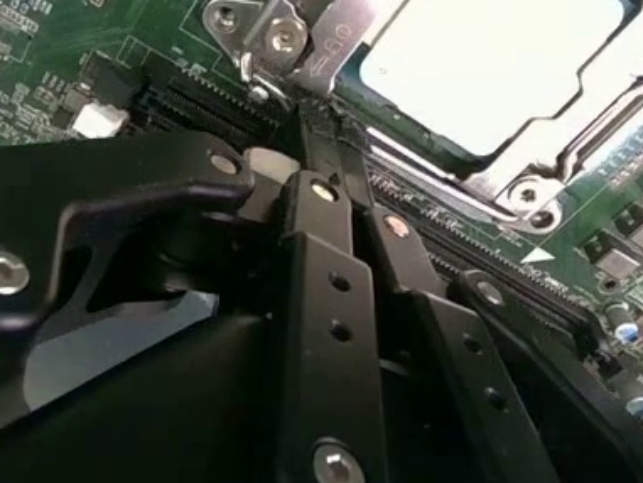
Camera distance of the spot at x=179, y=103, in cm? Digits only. 14.6
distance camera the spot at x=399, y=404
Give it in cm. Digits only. 8.9
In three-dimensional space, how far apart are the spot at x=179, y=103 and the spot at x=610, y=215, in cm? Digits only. 11.0
